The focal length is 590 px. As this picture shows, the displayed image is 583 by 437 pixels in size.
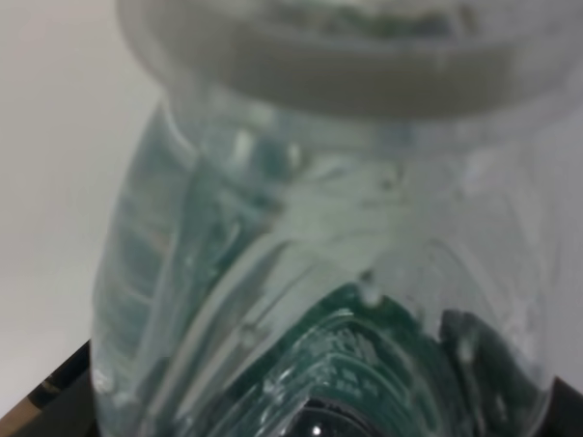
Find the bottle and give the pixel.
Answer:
[321,277]

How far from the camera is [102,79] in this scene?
252mm

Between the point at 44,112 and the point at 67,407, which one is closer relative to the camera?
the point at 67,407

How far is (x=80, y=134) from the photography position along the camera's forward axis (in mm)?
262

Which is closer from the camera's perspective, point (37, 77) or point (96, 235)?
point (37, 77)

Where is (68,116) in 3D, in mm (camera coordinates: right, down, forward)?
(-94, -43, 250)

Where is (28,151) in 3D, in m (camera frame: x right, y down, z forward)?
(-0.108, -0.027, 0.245)

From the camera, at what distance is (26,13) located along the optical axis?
0.20 metres

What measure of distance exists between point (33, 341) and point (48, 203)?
0.355 ft

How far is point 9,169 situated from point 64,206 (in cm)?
4.5

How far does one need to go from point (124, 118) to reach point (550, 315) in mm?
234

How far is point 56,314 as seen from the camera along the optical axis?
0.34 m

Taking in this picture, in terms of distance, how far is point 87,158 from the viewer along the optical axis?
27.6 centimetres

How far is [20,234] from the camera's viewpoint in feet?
0.90

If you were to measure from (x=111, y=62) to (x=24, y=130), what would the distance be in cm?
4.5

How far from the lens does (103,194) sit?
0.993 feet

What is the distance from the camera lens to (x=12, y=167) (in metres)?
0.24
